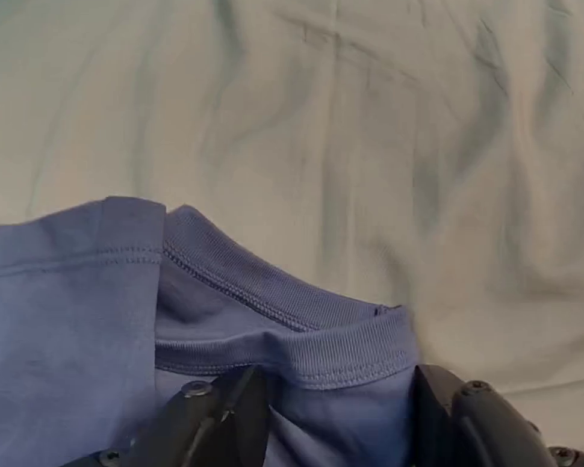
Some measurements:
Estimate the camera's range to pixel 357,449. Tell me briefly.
Somewhere near 9.0 cm.

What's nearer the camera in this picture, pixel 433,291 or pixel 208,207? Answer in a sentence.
Pixel 433,291 is closer to the camera.

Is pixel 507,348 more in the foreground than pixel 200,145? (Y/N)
Y.

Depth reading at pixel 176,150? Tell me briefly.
Somewhere near 15.3 cm.

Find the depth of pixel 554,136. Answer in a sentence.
It's roughly 14.0 cm from the lens.

